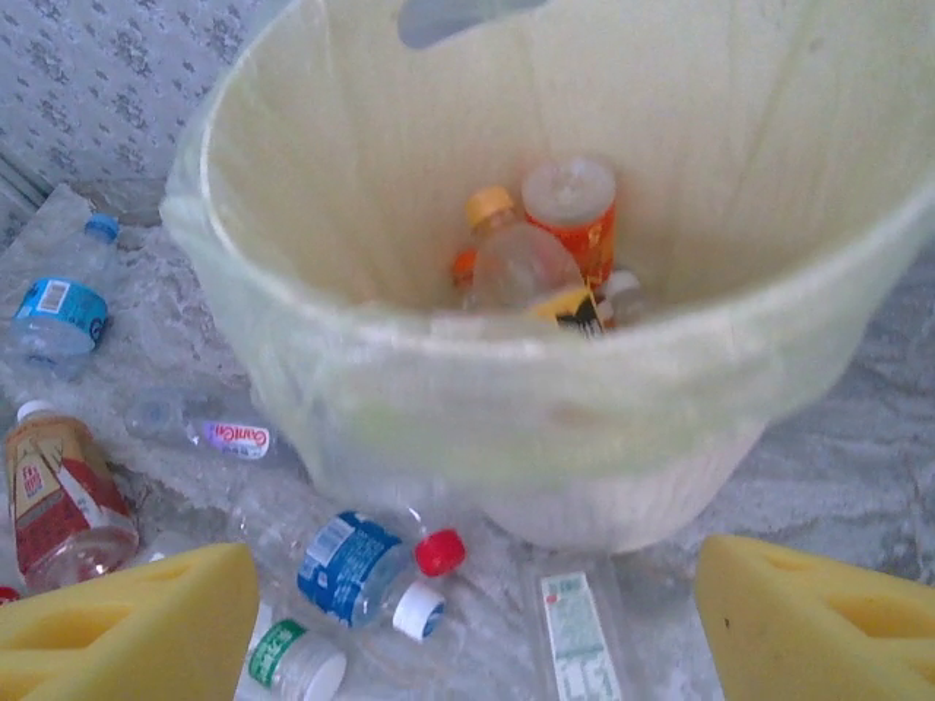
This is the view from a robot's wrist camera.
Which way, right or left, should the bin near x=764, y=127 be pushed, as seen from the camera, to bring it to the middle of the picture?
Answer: left
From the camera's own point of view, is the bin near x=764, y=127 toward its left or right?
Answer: right
